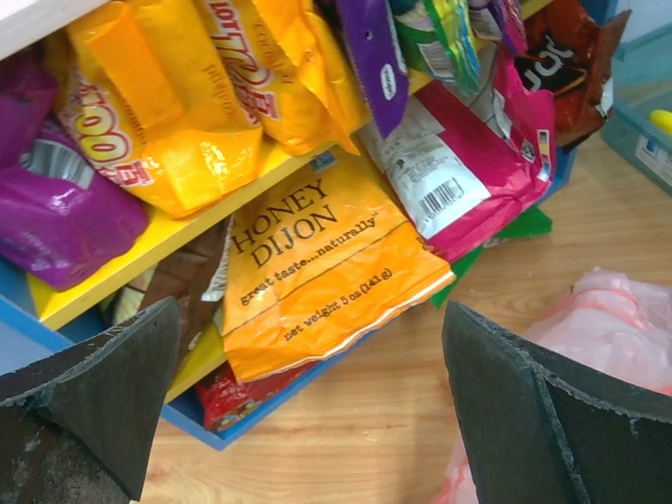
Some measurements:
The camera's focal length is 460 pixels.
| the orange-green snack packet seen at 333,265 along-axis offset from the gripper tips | 13.1 centimeters |
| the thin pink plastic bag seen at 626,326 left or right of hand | right |
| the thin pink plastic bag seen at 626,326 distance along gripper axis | 8.4 centimeters |
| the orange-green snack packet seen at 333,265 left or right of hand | right |
